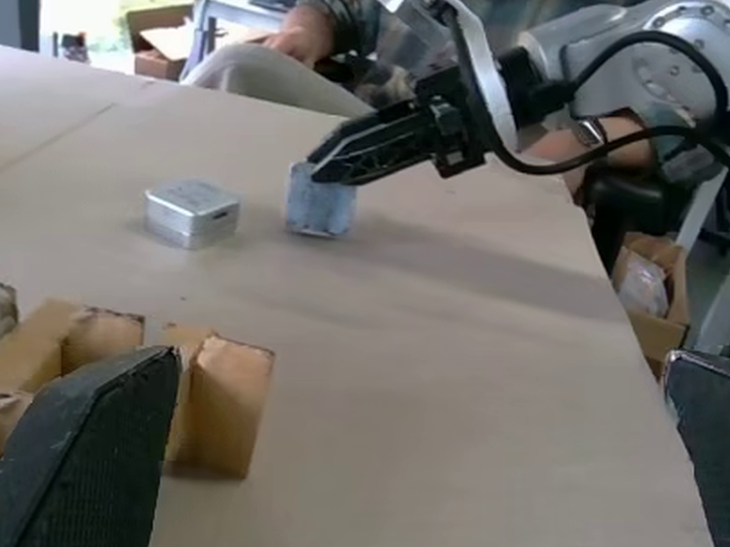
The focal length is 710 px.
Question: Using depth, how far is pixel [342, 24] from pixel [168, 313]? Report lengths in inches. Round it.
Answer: 37 inches.

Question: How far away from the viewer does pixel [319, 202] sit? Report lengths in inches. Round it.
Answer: 16 inches.

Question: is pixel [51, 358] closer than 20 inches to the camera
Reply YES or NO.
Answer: YES.

